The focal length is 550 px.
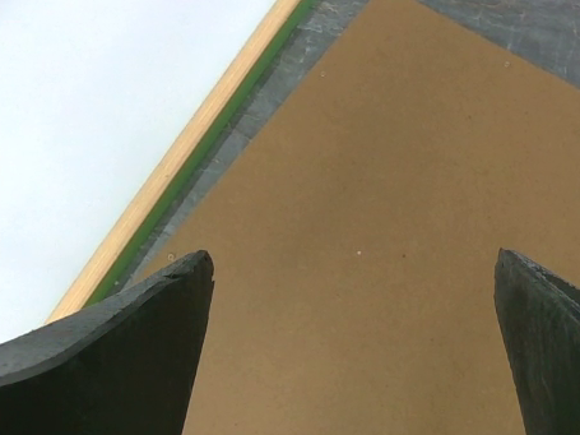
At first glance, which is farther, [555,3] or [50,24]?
[50,24]

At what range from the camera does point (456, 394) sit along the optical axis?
0.32 metres

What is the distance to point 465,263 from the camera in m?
0.34

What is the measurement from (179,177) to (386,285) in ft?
0.52

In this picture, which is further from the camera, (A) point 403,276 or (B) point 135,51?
(B) point 135,51

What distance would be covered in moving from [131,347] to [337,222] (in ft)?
0.89

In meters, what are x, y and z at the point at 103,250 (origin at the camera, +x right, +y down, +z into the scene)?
(-0.120, 0.021, 0.377)

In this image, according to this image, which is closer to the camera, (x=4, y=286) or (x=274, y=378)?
(x=274, y=378)

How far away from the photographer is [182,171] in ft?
1.28

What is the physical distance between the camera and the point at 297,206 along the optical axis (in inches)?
14.78

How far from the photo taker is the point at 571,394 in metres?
0.09

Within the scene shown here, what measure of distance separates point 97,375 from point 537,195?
320 millimetres

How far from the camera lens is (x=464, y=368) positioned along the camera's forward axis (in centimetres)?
32.3

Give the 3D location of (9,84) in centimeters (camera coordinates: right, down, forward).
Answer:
(-21.1, -10.1, 44.1)

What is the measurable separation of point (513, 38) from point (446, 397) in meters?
0.26

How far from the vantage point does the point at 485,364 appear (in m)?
0.32

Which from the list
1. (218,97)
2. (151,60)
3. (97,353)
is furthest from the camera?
(151,60)

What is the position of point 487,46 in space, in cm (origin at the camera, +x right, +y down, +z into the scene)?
(14.5, -12.5, 38.5)

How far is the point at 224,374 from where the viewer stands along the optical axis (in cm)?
35.3

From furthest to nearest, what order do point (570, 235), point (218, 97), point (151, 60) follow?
point (151, 60), point (218, 97), point (570, 235)

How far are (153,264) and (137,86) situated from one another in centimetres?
13.8

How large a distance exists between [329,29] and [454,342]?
0.25 m

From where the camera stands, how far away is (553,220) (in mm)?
337
